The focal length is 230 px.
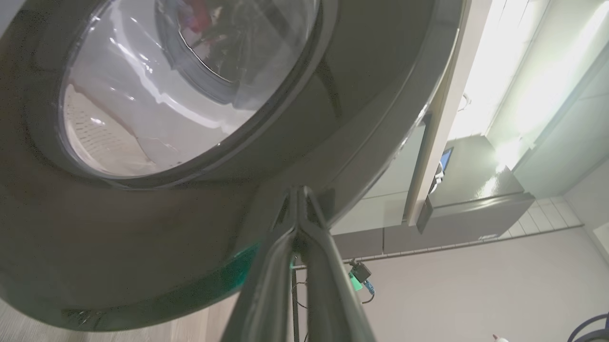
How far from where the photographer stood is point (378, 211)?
1.27m

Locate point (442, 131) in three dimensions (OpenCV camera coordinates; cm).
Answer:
(48.2, -11.2, 80.1)

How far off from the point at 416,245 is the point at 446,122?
3.751 feet

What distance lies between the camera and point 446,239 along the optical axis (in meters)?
1.52

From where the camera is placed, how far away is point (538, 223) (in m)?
1.58

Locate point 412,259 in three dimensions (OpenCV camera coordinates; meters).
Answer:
(0.791, 0.697, 1.680)

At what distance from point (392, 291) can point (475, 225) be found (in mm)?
706

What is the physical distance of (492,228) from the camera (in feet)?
4.73

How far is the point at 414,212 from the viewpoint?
124.7 cm

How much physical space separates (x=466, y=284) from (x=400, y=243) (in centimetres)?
51.6

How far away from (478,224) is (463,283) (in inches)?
18.43

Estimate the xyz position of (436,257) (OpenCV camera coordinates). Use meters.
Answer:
(0.953, 0.672, 1.654)

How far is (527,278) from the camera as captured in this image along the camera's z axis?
145.6cm

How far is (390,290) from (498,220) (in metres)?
0.83

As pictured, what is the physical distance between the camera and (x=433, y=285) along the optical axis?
5.153 feet

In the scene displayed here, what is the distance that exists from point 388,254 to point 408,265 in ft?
0.49

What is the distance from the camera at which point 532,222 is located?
62.80 inches

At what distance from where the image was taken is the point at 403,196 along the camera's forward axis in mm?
1181
